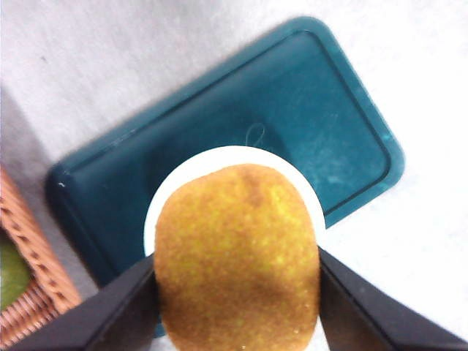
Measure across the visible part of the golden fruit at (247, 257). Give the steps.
Physical size ≈ 5.2 cm
Opposite edges: (153, 257), (318, 257)
Size in pixels = 318 - 153 = 165 px
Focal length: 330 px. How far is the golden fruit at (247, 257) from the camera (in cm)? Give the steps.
Depth = focal length × physical size / size in pixels = 330 × 5.2 / 165 = 10.4 cm
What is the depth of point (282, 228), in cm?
9.9
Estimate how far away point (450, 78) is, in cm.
29.6
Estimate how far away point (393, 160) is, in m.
0.286
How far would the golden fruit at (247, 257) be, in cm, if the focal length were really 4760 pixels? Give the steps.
Depth = focal length × physical size / size in pixels = 4760 × 5.2 / 165 = 150.0 cm
